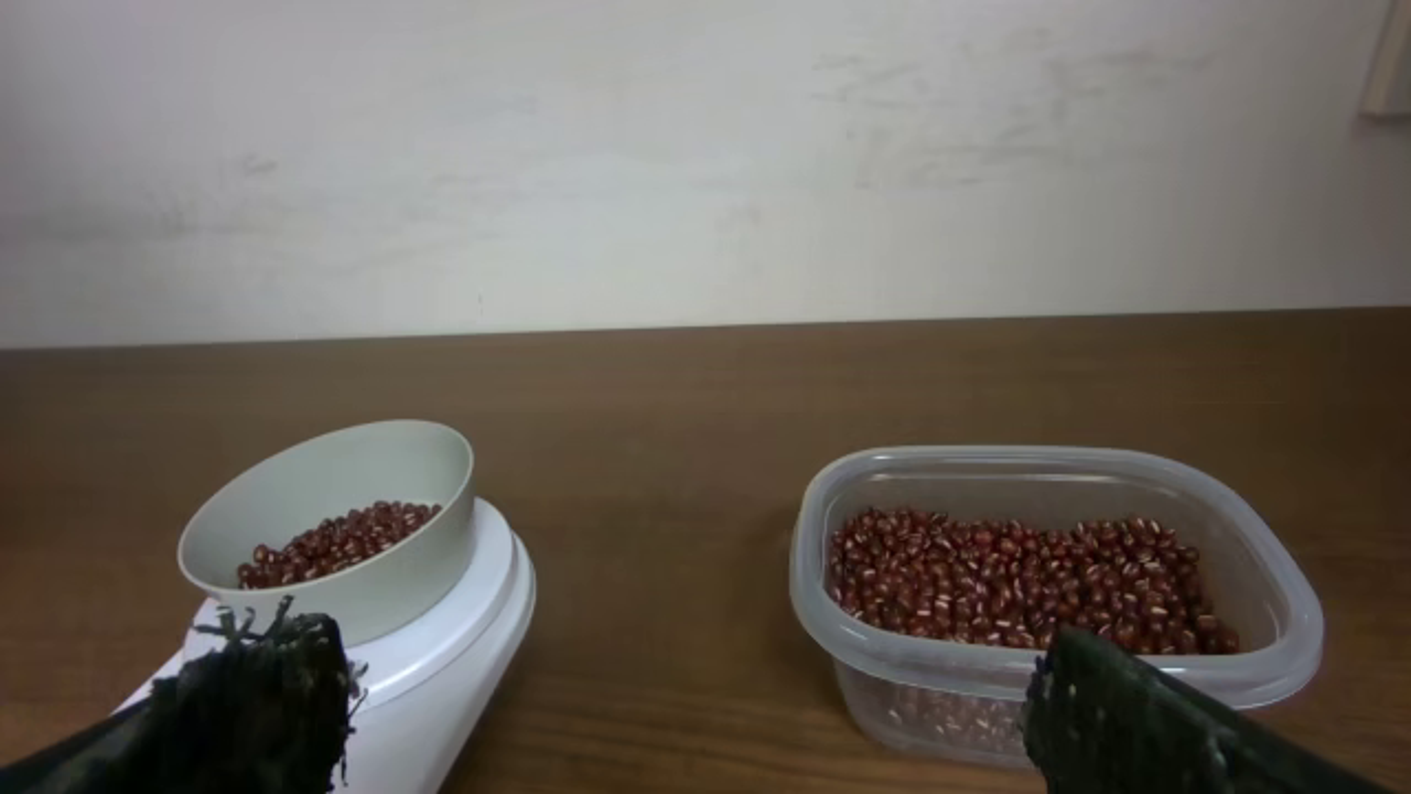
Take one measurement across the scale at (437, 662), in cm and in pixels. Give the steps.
True size ≈ 4.8 cm
Edge pixels: (391, 633), (493, 692)
Size in the image = √((493 − 391)² + (692 − 633)²) = 118 px
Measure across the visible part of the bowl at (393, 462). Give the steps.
True size ≈ 11.7 cm
Edge pixels: (184, 532), (468, 532)
Size in the image = 468 − 184 = 284 px
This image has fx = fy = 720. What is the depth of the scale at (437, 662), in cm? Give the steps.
Distance = focal length × true size ÷ size in the image = 720 × 4.8 ÷ 118 = 29.3 cm
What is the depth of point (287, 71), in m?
0.607
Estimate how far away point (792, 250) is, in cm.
60.3
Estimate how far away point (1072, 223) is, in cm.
55.4
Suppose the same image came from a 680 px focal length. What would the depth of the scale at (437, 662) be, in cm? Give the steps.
Distance = focal length × true size ÷ size in the image = 680 × 4.8 ÷ 118 = 27.7 cm
